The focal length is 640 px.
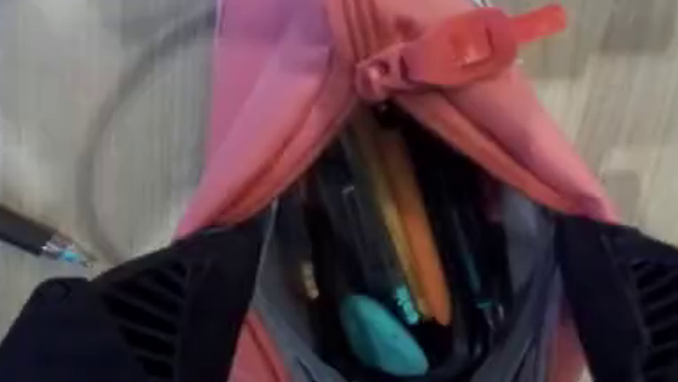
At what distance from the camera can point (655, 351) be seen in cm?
11.8

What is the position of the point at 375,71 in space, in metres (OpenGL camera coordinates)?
(0.010, 0.033, -0.176)

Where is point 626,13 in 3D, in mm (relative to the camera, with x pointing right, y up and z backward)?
(110, 68, -237)

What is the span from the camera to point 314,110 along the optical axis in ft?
0.602

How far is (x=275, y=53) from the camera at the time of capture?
197mm

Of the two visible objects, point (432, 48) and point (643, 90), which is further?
point (643, 90)

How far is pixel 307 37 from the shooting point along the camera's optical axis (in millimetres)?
190

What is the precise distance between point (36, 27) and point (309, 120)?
0.453 ft

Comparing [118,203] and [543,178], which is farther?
[118,203]

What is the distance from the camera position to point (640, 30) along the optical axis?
239 millimetres

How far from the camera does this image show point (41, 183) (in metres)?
0.279

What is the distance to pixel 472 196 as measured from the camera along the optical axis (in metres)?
0.202

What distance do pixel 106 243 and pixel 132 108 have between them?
61 millimetres

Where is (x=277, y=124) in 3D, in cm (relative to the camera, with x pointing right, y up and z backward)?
(-1.7, 1.9, -18.4)

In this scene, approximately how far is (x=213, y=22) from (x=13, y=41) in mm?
78

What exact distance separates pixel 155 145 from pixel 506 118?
0.154 meters

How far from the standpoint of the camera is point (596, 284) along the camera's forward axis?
14.5 centimetres

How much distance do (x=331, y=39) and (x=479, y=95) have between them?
4.6 centimetres

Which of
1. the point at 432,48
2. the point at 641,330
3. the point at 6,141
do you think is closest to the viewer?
the point at 641,330

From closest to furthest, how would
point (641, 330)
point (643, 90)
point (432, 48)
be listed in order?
point (641, 330)
point (432, 48)
point (643, 90)

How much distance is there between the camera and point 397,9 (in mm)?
187
